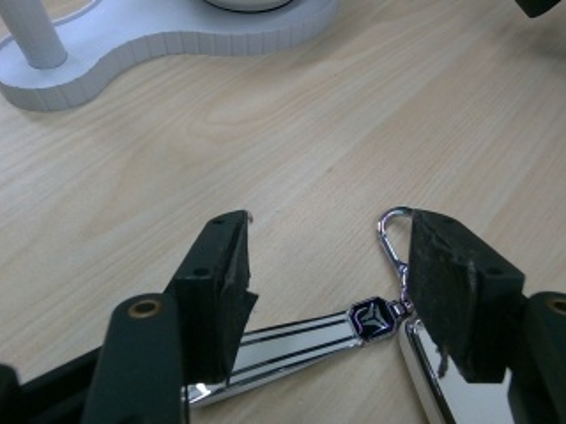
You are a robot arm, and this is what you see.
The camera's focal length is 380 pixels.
the depth at the spot at pixel (172, 57)? 24.0 cm
How far back from the lens is the spot at pixel (137, 391)? 5.1 cm
Range to the hook located at (393, 234)? 17.8 cm
Please report the distance between the lens and the strap located at (305, 340). 13.7 cm
depth from camera for the spot at pixel (370, 43) 26.3 cm
How far is the spot at pixel (367, 161) from me, looking through this camera? 20.2 cm
